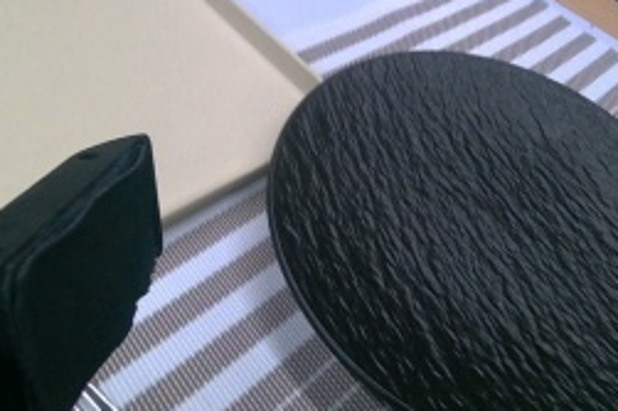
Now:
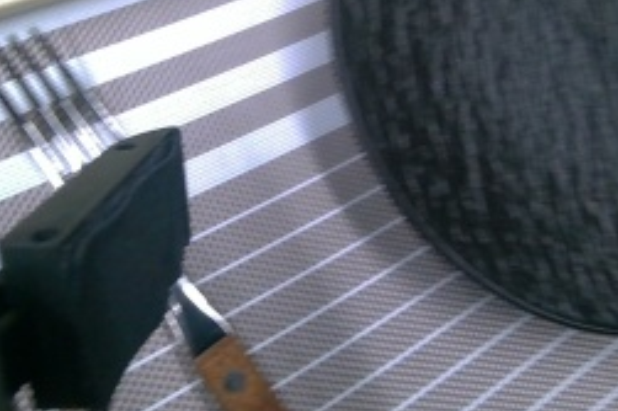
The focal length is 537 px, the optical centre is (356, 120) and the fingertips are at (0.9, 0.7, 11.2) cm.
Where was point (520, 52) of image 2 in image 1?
[440, 235]
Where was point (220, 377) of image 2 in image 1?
out of view
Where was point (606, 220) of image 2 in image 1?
[564, 356]
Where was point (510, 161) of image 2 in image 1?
[463, 326]
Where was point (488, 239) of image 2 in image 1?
[462, 402]
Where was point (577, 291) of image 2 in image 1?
out of view
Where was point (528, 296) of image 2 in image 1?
out of view
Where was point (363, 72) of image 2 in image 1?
[313, 283]
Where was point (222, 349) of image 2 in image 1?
out of view
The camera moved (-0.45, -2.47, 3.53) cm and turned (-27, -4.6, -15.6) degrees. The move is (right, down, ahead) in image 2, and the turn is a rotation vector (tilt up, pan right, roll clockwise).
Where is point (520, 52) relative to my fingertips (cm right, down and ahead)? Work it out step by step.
Match in image 1: (440, 235)
Lens distortion: small
Without the rotation = (440, 235) rotated by (27, 4.6, 15.6) degrees = (486, 5)
Shift in y = 5 − 52 = -47 px
Pixels from centre = 5 − 120 = -115 px
Depth = (focal length × move down − pixels from centre × move ahead) ÷ shift = (537 × (-2.47) − (-115) × 3.53) ÷ (-47) = (-1326.39 − (-405.95)) ÷ (-47) = -920.44 ÷ (-47) = 19.6 cm
Right of the camera = (x − centre x) × depth ÷ focal length = (520 − 356) × 19.6 ÷ 537 = 6.0 cm
Down from the camera = (y − centre y) × depth ÷ focal length = (52 − 120) × 19.6 ÷ 537 = -2.5 cm
From the fingertips = (right, down, depth) − fingertips = (6.0, -2.5, 19.6) − (0.9, 0.7, 11.2) = (5.1, -3.2, 8.4) cm
Between the fingers? no
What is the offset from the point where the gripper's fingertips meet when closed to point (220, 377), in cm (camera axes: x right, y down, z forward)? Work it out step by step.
Match in image 1: out of view, so can't triangulate
Estimated depth ≈ 15.0 cm
Right of the camera = (x − centre x) × depth ÷ focal length = (220 − 356) × 15.0 ÷ 537 = -3.8 cm
Down from the camera = (y − centre y) × depth ÷ focal length = (377 − 120) × 15.0 ÷ 537 = 7.2 cm
From the fingertips = (right, down, depth) − fingertips = (-3.8, 7.2, 15.0) − (0.9, 0.7, 11.2) = (-4.7, 6.5, 3.8) cm
Between the fingers? no
